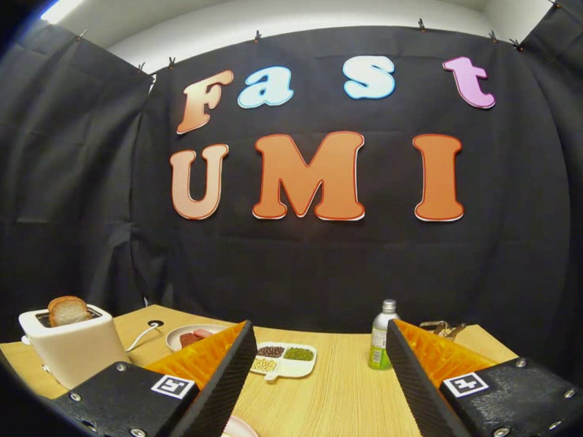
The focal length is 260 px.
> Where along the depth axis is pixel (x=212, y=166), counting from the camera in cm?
94.3 cm
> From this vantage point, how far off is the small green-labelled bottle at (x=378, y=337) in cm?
42.5 cm
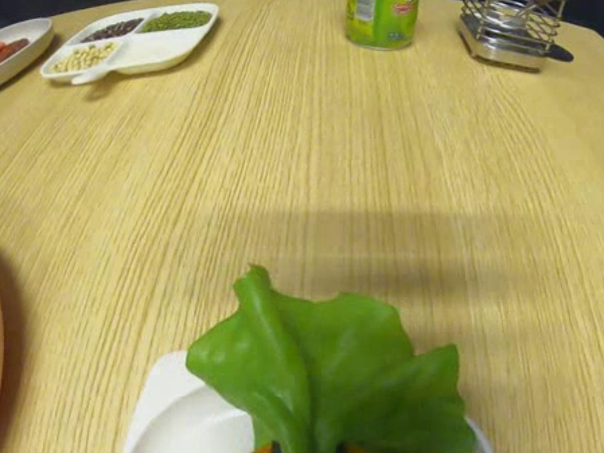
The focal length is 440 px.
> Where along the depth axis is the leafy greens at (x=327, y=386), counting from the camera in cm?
14.1 cm
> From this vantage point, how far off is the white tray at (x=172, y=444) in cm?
14.2 cm
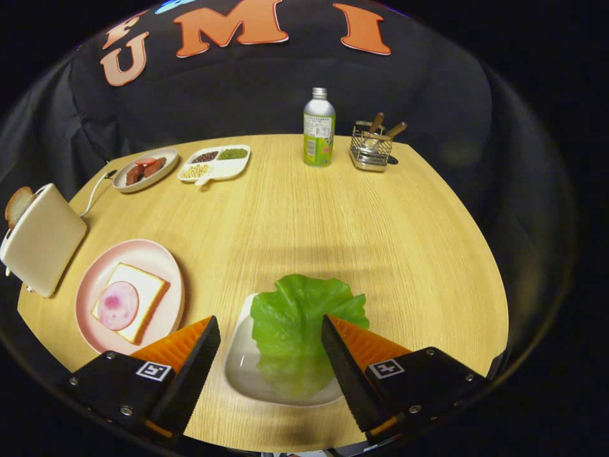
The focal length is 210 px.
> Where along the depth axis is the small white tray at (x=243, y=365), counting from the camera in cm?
16.0 cm
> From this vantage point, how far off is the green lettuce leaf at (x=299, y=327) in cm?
14.1 cm
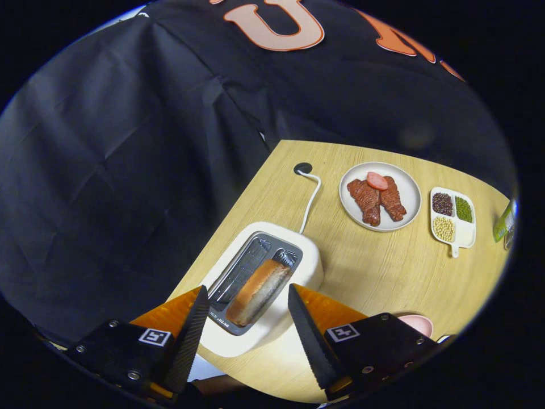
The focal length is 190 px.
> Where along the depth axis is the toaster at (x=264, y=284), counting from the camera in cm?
15.8 cm
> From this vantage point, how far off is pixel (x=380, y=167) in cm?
42.7 cm
